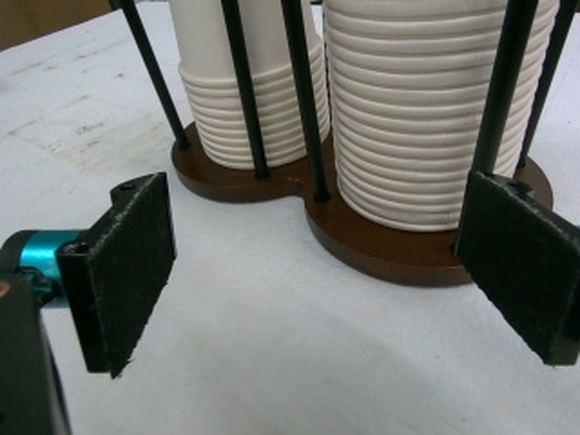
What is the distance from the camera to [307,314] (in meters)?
0.15

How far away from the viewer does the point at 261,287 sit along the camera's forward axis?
6.37 inches

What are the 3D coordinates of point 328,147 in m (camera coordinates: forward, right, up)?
(0.216, 0.021, 0.038)

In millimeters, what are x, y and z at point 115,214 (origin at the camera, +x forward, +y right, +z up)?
(83, -37, 1)

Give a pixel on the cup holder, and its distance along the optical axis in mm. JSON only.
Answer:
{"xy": [372, 238], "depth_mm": 159}

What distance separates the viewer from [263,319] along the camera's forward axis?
5.89 inches

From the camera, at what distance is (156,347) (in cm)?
14.7

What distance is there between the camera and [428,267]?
0.14 metres

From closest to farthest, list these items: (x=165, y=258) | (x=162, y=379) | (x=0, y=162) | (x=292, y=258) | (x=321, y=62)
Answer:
(x=165, y=258), (x=162, y=379), (x=292, y=258), (x=321, y=62), (x=0, y=162)

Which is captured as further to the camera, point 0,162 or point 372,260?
point 0,162

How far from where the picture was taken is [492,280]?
0.10m

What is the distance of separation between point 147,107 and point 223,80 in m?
0.17

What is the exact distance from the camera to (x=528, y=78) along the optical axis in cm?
12.7

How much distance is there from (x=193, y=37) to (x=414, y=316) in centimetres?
14.9

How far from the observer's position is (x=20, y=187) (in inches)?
9.94

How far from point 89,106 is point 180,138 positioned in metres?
0.17

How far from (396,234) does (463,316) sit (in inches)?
1.52

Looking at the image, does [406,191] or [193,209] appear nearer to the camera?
[406,191]
